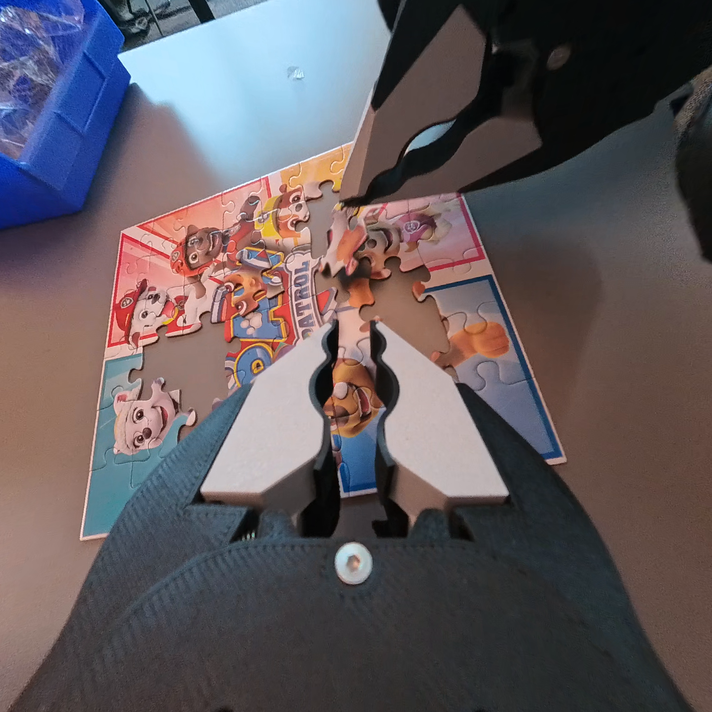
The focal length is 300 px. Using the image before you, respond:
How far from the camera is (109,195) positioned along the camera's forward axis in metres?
0.276

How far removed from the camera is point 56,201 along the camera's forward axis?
26.1cm

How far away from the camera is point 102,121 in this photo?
0.948 ft

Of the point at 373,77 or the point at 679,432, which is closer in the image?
the point at 679,432

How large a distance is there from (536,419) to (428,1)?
15.4 centimetres

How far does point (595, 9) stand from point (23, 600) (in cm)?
36.2

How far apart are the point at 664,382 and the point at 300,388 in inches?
6.05

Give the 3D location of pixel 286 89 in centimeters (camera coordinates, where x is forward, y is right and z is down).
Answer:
(25.7, -6.0, -22.9)

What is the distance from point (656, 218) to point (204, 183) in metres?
0.301

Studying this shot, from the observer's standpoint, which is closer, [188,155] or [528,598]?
[528,598]

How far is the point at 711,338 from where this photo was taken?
0.129 meters

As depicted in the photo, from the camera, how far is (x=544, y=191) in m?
0.169

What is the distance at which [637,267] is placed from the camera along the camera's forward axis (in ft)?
0.474

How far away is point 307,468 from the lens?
6.9 centimetres

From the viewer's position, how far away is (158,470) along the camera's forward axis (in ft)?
0.226

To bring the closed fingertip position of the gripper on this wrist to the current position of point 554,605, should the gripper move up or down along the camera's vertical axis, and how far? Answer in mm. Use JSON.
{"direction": "down", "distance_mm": 53}

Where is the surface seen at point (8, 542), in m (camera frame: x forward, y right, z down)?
(0.187, -0.218, 0.117)

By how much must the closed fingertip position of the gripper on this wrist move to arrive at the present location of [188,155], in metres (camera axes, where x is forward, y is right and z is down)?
(0.112, -0.148, -0.161)

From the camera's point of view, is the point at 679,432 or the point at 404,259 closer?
the point at 679,432

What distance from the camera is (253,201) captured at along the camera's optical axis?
8.87 inches

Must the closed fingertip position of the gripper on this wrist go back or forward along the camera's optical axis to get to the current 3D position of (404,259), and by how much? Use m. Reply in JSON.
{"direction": "forward", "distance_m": 0.026}

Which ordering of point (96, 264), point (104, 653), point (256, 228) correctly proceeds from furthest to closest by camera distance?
point (96, 264), point (256, 228), point (104, 653)

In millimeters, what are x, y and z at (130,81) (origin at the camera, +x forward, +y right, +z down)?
(332, -251, -305)

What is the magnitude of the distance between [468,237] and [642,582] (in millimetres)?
170

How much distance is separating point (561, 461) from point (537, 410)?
23 millimetres

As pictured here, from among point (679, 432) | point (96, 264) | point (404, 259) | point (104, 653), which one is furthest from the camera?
point (96, 264)

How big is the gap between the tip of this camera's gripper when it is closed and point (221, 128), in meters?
0.247
